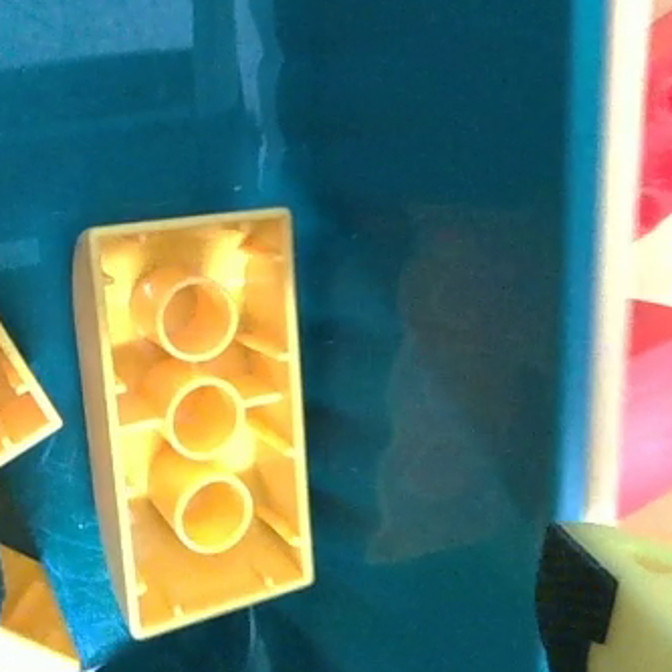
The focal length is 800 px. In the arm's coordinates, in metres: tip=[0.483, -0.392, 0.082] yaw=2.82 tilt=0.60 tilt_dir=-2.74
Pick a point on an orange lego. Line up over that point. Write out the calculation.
Orange lego: pixel (184, 301)
Where the gripper would land: (170, 474)
Gap right in the picture ≈ 0.003 m
Gap up in the picture ≈ 0.027 m
Picture right, in the arm's axes = (cos(yaw), sin(yaw)) = (cos(2.82), sin(2.82)) = (-0.949, 0.316)
Picture up, in the arm's axes = (-sin(yaw), cos(yaw)) = (-0.316, -0.949)
Move = gap right · picture right + gap up · picture up = 0.003 · (-0.949, 0.316) + 0.027 · (-0.316, -0.949) = (-0.011, -0.025) m
Goal = tip + move = (0.483, -0.392) + (-0.011, -0.025) = (0.472, -0.417) m
Length of the move = √((-0.011)² + (-0.025)²) = 0.027 m
Lined up before the move (within 0.02 m)? 0.027 ≥ 0.02, so no
